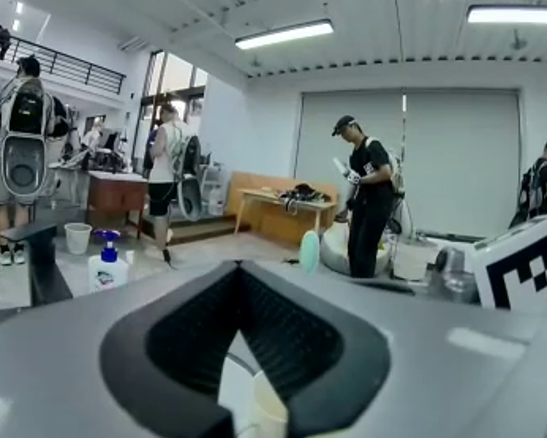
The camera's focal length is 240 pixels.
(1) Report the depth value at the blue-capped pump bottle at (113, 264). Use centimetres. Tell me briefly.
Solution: The blue-capped pump bottle at (113, 264) appears at a camera distance of 39 cm.
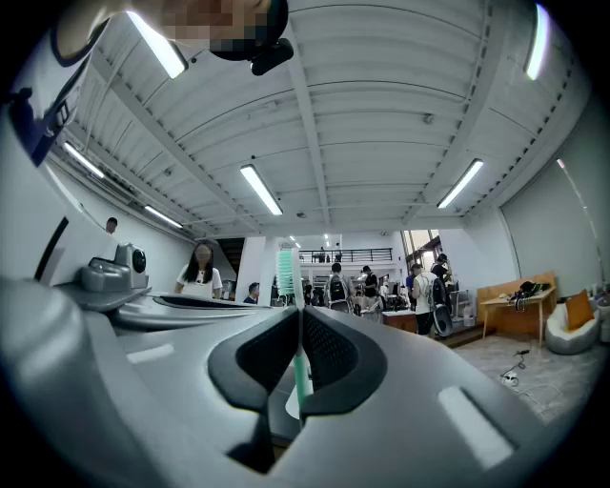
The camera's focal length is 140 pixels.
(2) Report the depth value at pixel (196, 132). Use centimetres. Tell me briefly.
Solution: Pixel (196, 132) appears at a camera distance of 138 cm.
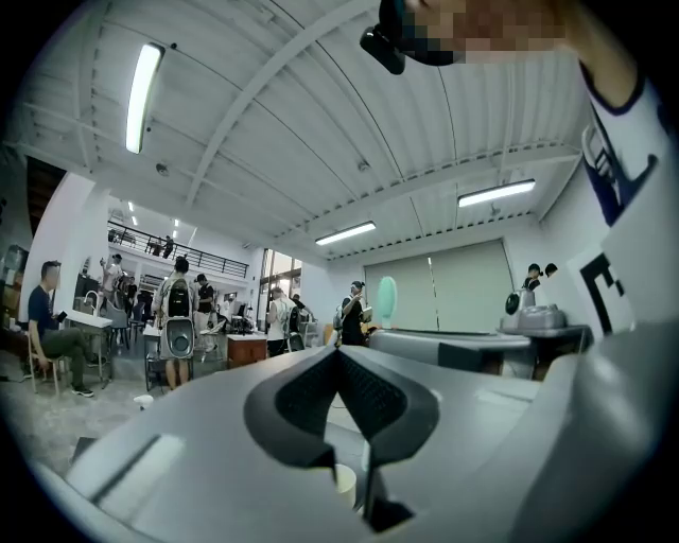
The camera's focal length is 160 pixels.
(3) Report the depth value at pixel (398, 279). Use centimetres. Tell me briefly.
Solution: Pixel (398, 279) appears at a camera distance of 384 cm.
